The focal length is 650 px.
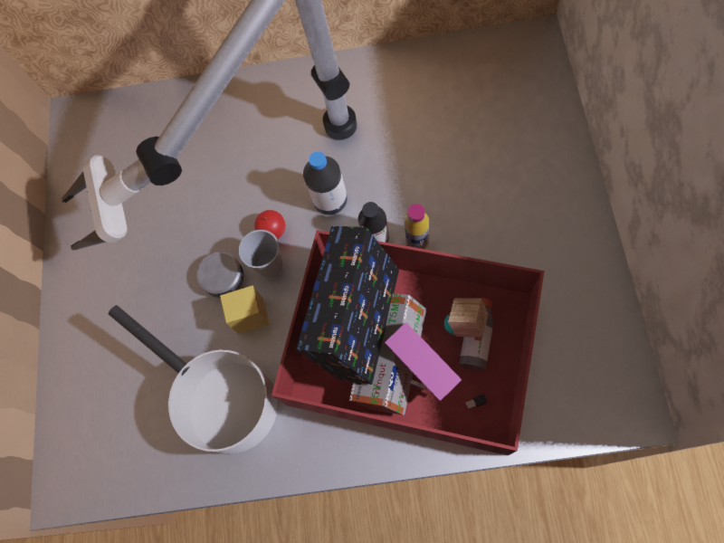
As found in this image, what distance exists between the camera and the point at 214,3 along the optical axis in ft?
4.090

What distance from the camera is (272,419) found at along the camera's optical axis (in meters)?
1.147

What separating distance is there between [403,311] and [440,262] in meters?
0.117

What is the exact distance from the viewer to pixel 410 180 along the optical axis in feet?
4.257

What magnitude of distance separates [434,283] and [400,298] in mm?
123

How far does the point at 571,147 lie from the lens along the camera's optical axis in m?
1.288

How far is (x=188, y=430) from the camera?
113.5cm

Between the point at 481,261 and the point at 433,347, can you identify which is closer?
the point at 481,261

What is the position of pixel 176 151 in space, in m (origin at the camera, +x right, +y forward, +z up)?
(-0.288, 1.005, 0.187)

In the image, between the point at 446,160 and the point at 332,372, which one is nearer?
the point at 332,372

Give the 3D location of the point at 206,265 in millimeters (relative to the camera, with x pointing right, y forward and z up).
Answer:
(-298, 1239, 11)

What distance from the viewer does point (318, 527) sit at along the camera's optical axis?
1753mm

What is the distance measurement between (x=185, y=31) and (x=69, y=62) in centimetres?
26.5

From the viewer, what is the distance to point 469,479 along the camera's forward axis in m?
1.757

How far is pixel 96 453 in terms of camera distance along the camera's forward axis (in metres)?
1.174

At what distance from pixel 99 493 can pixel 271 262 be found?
513 mm

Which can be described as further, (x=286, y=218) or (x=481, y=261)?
(x=286, y=218)
